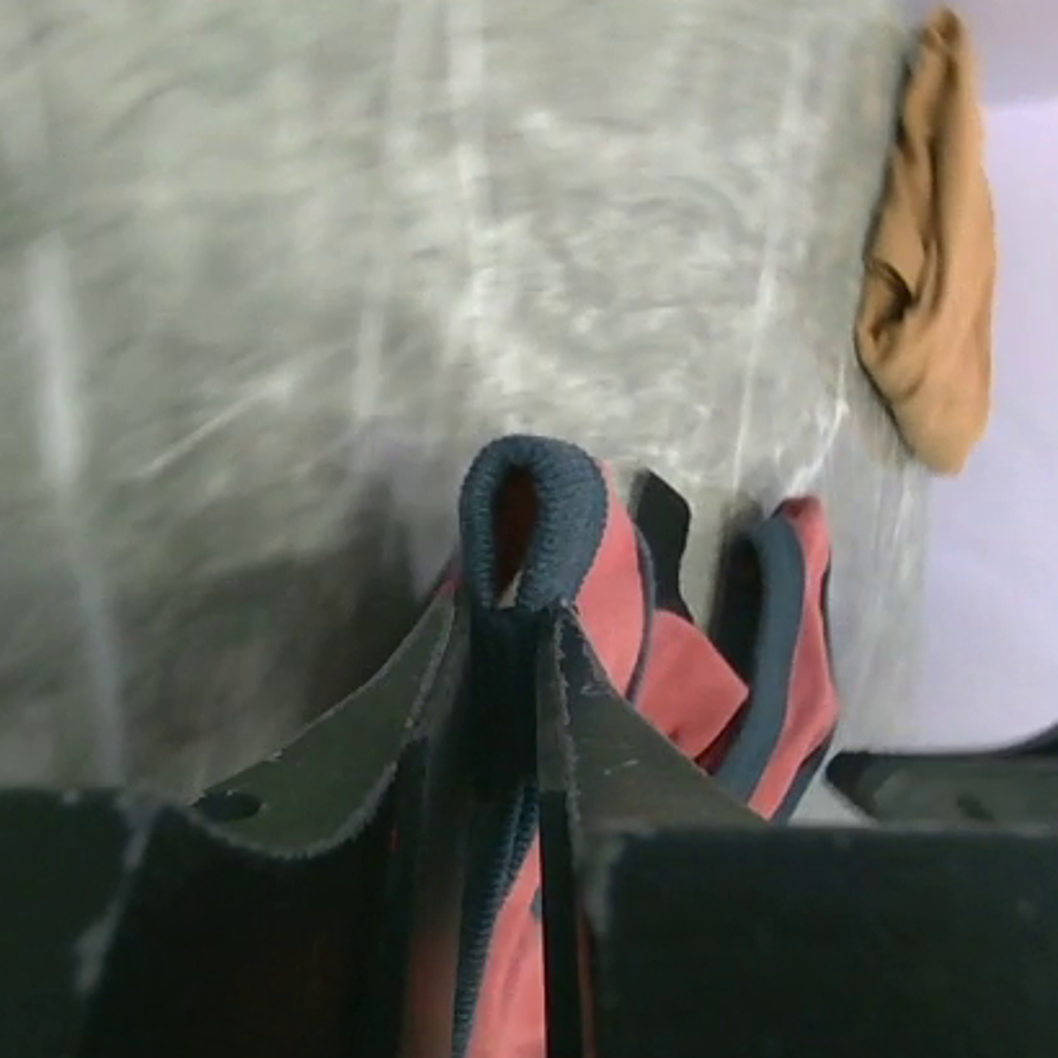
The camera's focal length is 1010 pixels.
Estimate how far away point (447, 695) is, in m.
0.104
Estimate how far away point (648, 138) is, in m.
0.269
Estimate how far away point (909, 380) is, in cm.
49.4
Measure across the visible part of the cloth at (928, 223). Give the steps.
True size: about 23.2 cm
Endpoints: (920, 456), (937, 13)
Size in pixels = sqrt((937 - 920)^2 + (456 - 13)^2) = 443 px
